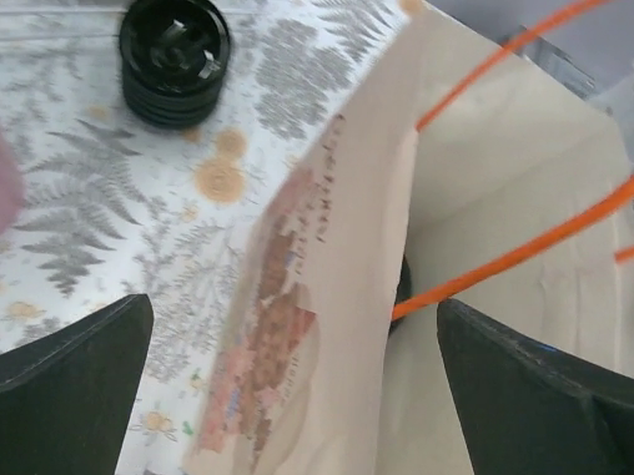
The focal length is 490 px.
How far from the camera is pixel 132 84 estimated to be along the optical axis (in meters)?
0.380

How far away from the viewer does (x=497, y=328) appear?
0.116 metres

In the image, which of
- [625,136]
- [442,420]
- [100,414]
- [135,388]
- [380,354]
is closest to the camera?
[100,414]

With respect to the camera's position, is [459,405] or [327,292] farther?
[327,292]

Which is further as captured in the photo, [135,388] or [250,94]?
[250,94]

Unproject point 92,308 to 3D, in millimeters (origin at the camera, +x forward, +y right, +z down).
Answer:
(374, -175, 56)

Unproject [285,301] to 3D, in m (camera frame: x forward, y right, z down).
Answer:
(0.255, -0.017, 0.033)

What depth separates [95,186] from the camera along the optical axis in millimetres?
407

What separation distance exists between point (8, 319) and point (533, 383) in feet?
1.231

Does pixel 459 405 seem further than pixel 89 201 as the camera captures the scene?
No

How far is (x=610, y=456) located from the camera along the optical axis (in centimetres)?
6.9

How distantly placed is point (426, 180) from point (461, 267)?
60 mm

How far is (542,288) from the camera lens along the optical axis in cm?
25.0

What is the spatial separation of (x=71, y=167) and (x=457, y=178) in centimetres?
31.0

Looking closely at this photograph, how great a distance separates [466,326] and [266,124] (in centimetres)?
39.8

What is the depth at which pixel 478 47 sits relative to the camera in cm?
22.5

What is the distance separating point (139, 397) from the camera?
365mm

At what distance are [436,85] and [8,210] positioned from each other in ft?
1.043

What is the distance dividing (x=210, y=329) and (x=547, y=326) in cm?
26.0

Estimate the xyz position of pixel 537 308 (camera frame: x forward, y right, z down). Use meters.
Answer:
(0.248, 0.111, 0.036)

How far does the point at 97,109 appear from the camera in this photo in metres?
0.430

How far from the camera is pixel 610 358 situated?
21.0 centimetres

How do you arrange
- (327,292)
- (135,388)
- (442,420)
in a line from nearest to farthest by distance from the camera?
(135,388) < (327,292) < (442,420)
